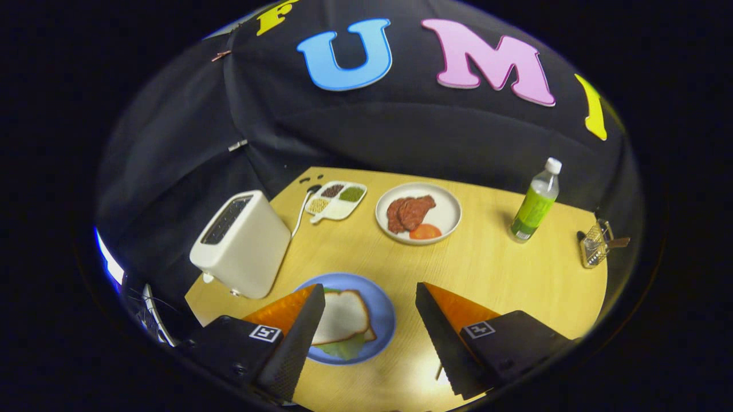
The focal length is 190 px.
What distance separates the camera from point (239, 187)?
0.782m

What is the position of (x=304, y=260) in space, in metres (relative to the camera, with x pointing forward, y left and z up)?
(0.385, 0.147, -0.119)

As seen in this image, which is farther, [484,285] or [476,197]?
[476,197]

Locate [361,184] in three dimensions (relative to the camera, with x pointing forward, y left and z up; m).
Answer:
(0.601, 0.032, 0.108)

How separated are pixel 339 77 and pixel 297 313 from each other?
0.641 m

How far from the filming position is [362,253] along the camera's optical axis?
1.258 feet

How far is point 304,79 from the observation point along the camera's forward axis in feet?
1.496

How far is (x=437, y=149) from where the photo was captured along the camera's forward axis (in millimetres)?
516

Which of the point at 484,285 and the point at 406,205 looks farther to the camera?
the point at 406,205

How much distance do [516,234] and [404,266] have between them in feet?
0.865

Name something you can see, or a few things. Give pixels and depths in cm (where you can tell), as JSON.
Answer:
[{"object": "green bottle", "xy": [535, 203]}, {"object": "divided tray", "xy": [338, 211], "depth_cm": 48.5}, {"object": "wooden table", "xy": [504, 274], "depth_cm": 28.1}, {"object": "white plate", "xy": [446, 214], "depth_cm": 43.1}]

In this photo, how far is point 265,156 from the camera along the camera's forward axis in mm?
829

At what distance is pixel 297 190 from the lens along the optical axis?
2.089ft

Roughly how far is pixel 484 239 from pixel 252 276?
19.03 inches

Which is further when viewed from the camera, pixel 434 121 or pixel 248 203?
pixel 434 121

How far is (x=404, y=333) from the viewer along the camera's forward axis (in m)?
0.237

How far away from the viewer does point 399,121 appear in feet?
1.619

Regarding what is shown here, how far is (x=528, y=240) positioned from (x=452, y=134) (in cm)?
38.2
